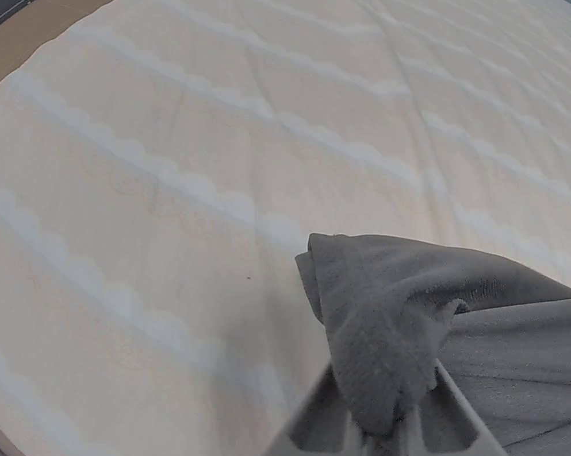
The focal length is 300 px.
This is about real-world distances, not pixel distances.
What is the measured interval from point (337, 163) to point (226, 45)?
0.16m

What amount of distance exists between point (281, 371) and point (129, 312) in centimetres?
8.4

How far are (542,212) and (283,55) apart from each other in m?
0.27

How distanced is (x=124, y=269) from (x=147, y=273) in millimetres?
14

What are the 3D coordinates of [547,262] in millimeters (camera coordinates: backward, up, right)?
(-173, -35, 197)

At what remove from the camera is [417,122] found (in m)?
0.21

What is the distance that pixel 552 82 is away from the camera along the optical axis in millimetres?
270

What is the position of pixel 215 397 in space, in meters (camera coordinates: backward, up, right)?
(-0.143, -0.082, -0.038)

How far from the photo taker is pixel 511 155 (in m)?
0.21

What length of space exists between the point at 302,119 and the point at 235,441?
20.3 cm

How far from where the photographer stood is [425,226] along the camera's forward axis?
0.18 meters

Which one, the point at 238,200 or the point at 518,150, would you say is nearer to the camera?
the point at 238,200

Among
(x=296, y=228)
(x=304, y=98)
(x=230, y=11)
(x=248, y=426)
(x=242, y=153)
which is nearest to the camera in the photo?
(x=248, y=426)

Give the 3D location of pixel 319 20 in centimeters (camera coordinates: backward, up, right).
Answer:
(-27.7, 22.2, 2.4)

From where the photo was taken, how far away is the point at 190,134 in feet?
0.67

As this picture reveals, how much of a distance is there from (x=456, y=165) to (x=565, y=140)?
0.18 metres

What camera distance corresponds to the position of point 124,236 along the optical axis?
0.17 m

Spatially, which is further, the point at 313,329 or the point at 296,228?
the point at 296,228

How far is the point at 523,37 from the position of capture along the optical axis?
12.43 inches

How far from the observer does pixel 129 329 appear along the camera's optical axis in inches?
6.07

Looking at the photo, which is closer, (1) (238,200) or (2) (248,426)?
(2) (248,426)

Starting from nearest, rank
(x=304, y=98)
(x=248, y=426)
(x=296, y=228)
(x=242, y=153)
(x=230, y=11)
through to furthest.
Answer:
(x=248, y=426), (x=296, y=228), (x=242, y=153), (x=304, y=98), (x=230, y=11)

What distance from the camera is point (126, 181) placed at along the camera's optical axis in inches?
7.37
